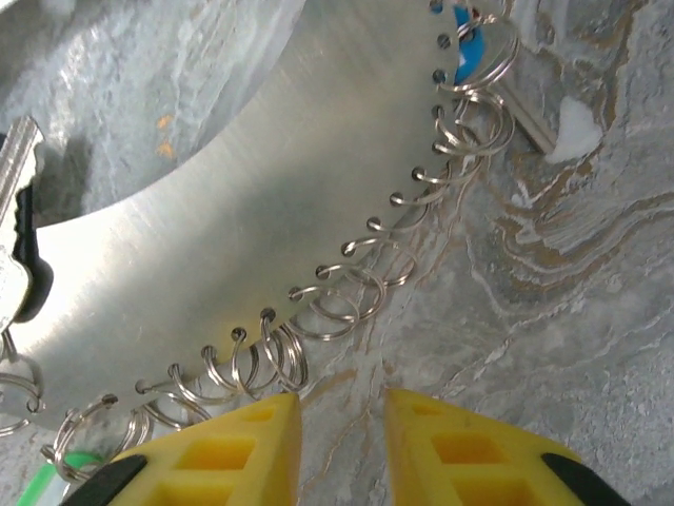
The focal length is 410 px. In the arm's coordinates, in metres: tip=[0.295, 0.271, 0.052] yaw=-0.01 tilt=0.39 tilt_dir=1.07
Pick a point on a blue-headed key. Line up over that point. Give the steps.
Blue-headed key: pixel (470, 47)
Going straight down, the gripper lands at: (320, 356)
Offset right in the picture ≈ 0.043 m
Offset up in the picture ≈ 0.091 m
Picture right, in the arm's axes = (cos(yaw), sin(yaw)) = (cos(-0.01), sin(-0.01)) = (1.000, -0.010)
Picture up, in the arm's axes = (-sin(yaw), cos(yaw)) = (0.010, 1.000)
Move = offset right * picture right + offset up * picture up = 0.043 * (1.000, -0.010) + 0.091 * (0.010, 1.000) = (0.044, 0.091) m
Target = tip + move = (0.295, 0.271) + (0.044, 0.091) = (0.339, 0.362) m
Distance to move = sqrt(0.044^2 + 0.091^2) = 0.101 m
Lined up before moving (within 0.02 m)? 0.101 >= 0.02, so no
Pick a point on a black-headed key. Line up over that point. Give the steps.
Black-headed key: pixel (22, 248)
Going straight down, the gripper lands at: (320, 356)
Offset right in the picture ≈ -0.076 m
Offset up in the picture ≈ 0.037 m
Picture right, in the arm's axes = (cos(yaw), sin(yaw)) = (cos(-0.01), sin(-0.01)) = (1.000, -0.010)
Picture up, in the arm's axes = (-sin(yaw), cos(yaw)) = (0.010, 1.000)
Move = offset right * picture right + offset up * picture up = -0.076 * (1.000, -0.010) + 0.037 * (0.010, 1.000) = (-0.076, 0.038) m
Target = tip + move = (0.295, 0.271) + (-0.076, 0.038) = (0.219, 0.309) m
Distance to move = sqrt((-0.076)^2 + 0.038^2) = 0.085 m
Lined up before moving (within 0.02 m)? 0.085 >= 0.02, so no
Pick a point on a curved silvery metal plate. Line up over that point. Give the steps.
Curved silvery metal plate: pixel (242, 179)
Going straight down, the gripper lands at: (320, 356)
Offset right in the picture ≈ -0.022 m
Offset up in the picture ≈ 0.054 m
Picture right, in the arm's axes = (cos(yaw), sin(yaw)) = (cos(-0.01), sin(-0.01)) = (1.000, -0.010)
Picture up, in the arm's axes = (-sin(yaw), cos(yaw)) = (0.010, 1.000)
Move = offset right * picture right + offset up * picture up = -0.022 * (1.000, -0.010) + 0.054 * (0.010, 1.000) = (-0.021, 0.054) m
Target = tip + move = (0.295, 0.271) + (-0.021, 0.054) = (0.274, 0.325) m
Distance to move = sqrt((-0.021)^2 + 0.054^2) = 0.058 m
Lined up before moving (within 0.02 m)? 0.058 >= 0.02, so no
